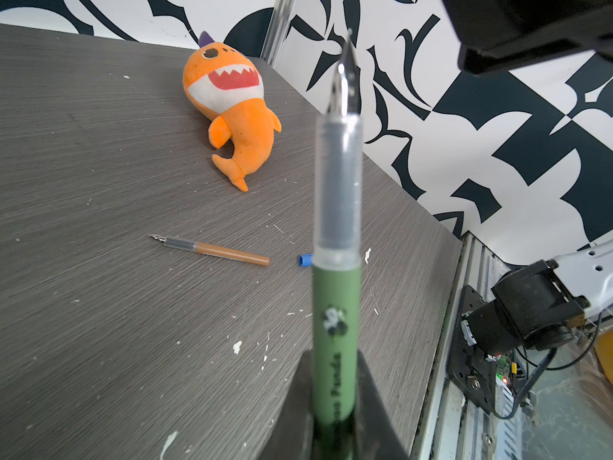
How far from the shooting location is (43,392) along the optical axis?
0.191m

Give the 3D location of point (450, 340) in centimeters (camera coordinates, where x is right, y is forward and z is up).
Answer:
(21.5, 36.9, -15.2)

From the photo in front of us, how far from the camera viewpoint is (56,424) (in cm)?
18.5

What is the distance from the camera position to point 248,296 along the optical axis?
0.938ft

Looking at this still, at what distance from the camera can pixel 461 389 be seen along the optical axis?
0.324 metres

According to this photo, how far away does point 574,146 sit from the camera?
0.449 metres

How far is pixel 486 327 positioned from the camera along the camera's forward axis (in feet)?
1.164

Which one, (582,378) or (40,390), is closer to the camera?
(40,390)

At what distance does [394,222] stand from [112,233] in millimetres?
436

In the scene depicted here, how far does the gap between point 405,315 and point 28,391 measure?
36.7 cm

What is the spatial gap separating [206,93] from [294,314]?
0.319 metres

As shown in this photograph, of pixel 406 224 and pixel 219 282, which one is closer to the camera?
pixel 219 282

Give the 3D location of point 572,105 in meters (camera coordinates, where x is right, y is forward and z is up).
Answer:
(0.502, 0.429, 0.219)

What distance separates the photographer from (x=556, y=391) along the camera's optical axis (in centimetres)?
39.4

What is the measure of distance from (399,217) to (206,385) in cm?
43.1

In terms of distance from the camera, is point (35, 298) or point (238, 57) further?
point (238, 57)

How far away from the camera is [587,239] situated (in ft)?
1.606
